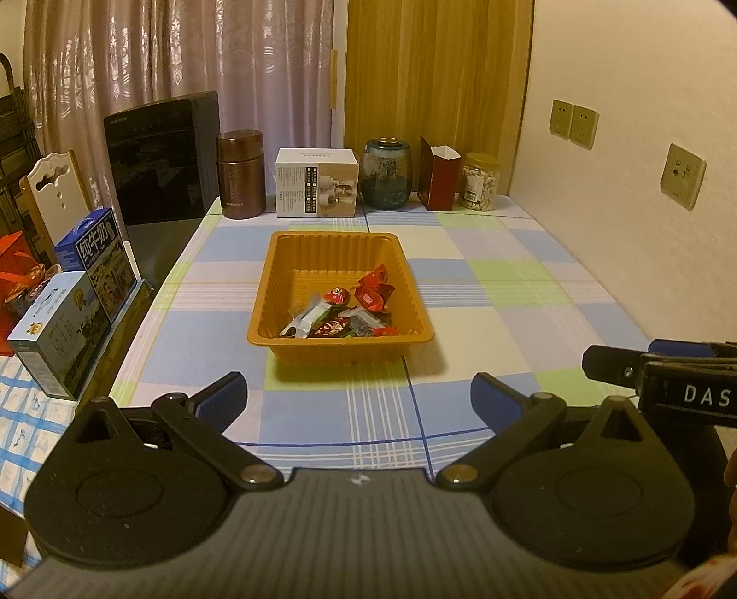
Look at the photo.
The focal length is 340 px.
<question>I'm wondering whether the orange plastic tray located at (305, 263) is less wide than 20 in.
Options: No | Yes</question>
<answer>Yes</answer>
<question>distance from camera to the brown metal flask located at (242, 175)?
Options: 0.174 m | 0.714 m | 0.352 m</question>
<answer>0.714 m</answer>
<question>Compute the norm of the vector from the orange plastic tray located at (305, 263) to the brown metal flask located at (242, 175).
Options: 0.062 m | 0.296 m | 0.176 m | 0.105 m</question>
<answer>0.296 m</answer>
